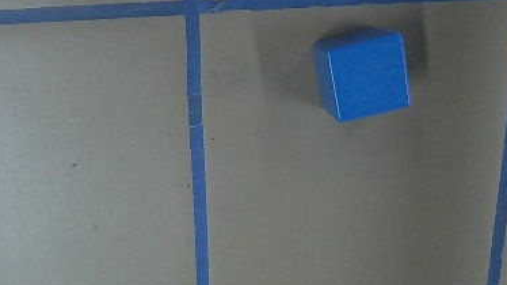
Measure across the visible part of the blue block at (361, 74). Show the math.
True size ≈ 5.8 cm
Endpoints: (318, 83), (405, 66)
Size in the image = √((405 − 318)² + (83 − 66)²) = 89 px
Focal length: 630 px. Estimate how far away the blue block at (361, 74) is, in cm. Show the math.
Depth = focal length × true size / size in the image = 630 × 5.8 / 89 = 41.1 cm
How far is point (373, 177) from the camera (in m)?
0.484
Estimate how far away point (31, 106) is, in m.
0.460
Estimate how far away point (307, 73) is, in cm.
45.7
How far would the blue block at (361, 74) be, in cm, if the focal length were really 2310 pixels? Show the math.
Depth = focal length × true size / size in the image = 2310 × 5.8 / 89 = 150.5 cm
